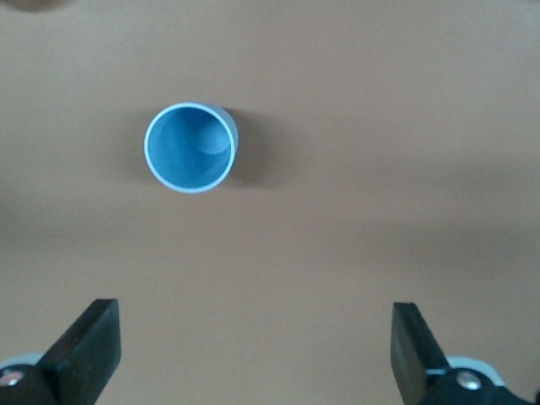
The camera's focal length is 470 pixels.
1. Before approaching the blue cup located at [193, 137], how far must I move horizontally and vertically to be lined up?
The offset is 9.1 centimetres left and 2.8 centimetres up.
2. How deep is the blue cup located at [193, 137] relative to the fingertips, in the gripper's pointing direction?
Roughly 34.7 centimetres ahead of the tips.
